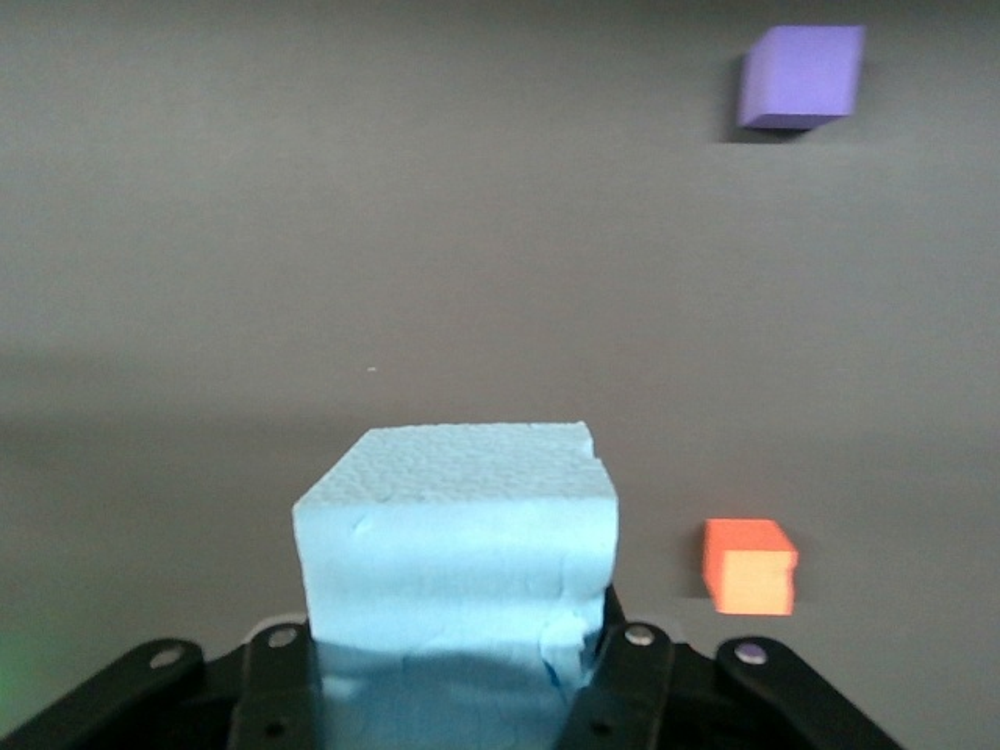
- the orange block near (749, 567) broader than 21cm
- No.
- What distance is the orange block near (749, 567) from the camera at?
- 530mm.
